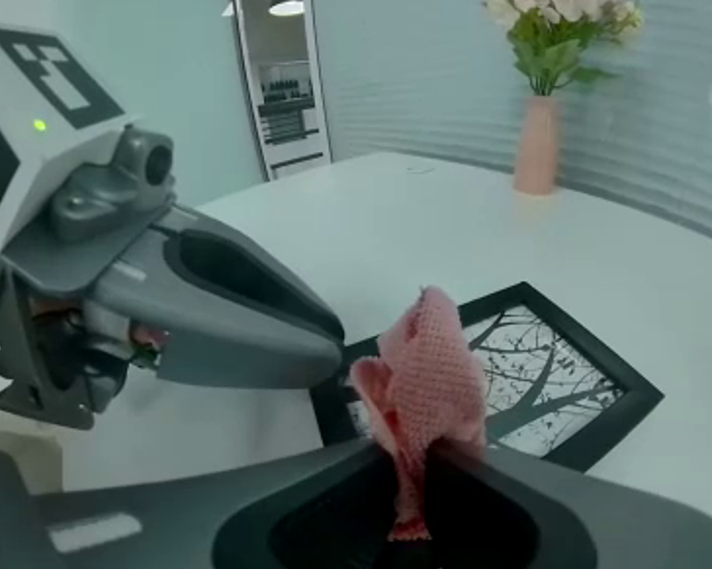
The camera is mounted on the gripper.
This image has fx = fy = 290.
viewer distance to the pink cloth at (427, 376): 9.7 cm.
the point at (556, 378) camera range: 12.0 cm.
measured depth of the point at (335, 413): 13.1 cm.
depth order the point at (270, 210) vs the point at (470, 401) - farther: The point at (270, 210).
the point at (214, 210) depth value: 46.7 cm.
